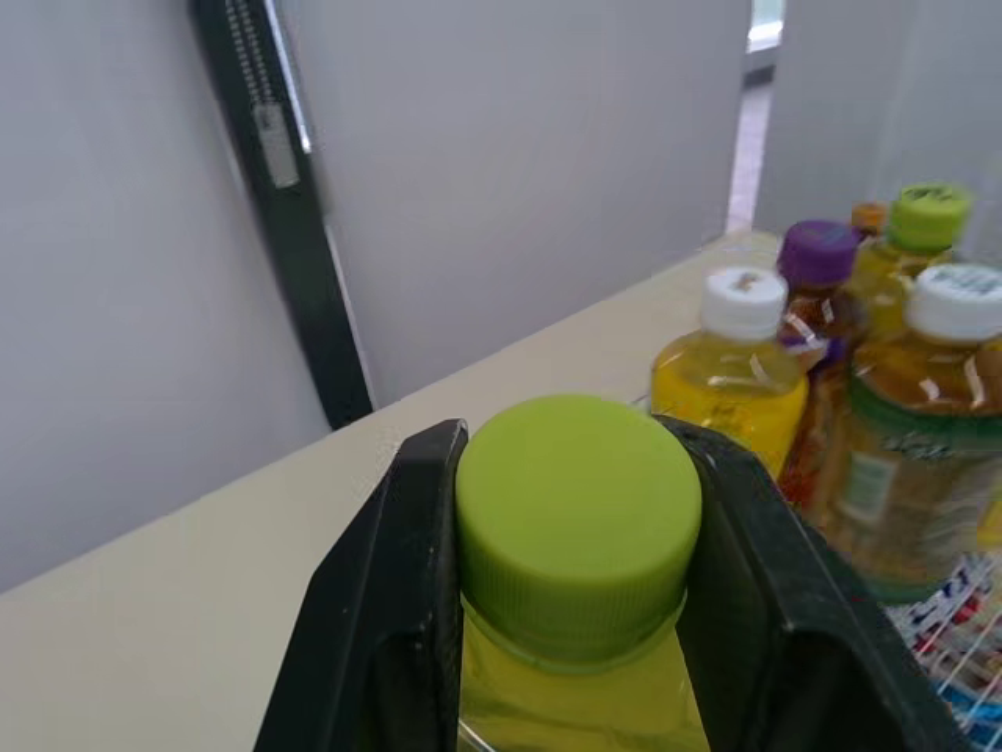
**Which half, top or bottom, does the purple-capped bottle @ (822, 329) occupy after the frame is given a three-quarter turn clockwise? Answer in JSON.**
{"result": "top"}

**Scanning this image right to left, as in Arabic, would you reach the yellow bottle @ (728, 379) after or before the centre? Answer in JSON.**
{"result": "before"}

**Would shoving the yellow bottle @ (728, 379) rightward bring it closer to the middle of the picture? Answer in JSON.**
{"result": "no"}

